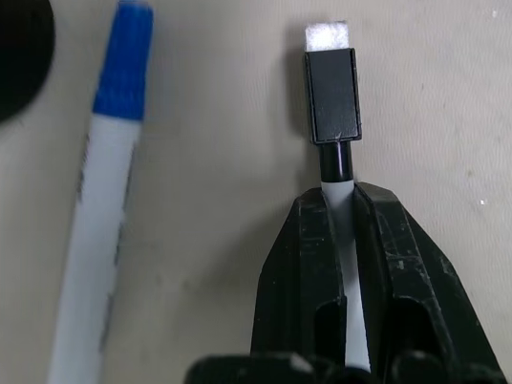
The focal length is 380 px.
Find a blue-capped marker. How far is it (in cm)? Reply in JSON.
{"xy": [89, 278], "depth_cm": 10.2}
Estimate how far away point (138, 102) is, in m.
0.104
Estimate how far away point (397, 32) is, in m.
0.108
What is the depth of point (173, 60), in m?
0.108
